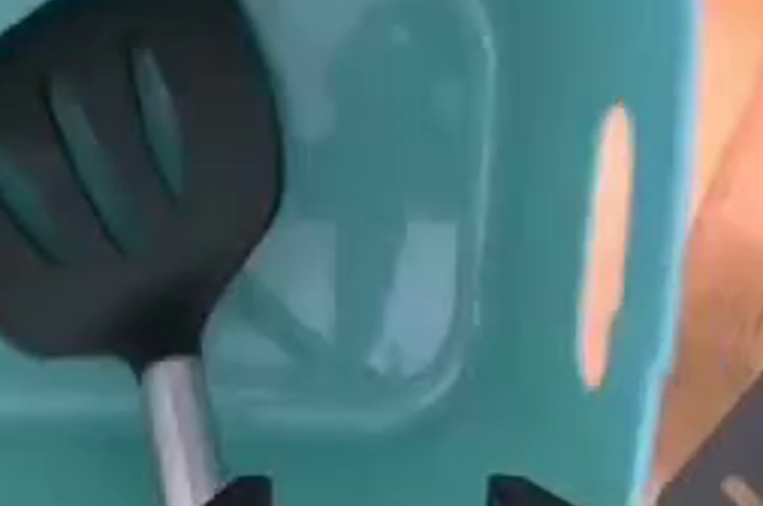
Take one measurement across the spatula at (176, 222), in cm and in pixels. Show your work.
True span ≈ 9.8 cm
Opposite edges: (2, 333), (282, 155)
Span in the image = √((282 − 2)² + (333 − 155)²) = 332 px
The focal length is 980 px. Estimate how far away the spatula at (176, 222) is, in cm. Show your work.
Depth = focal length × true span ÷ span in the image = 980 × 9.8 ÷ 332 = 28.9 cm
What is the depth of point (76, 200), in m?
0.28
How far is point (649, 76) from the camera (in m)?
0.19
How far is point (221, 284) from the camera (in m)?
0.28
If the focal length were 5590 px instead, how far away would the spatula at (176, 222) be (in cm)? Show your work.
Depth = focal length × true span ÷ span in the image = 5590 × 9.8 ÷ 332 = 165.0 cm
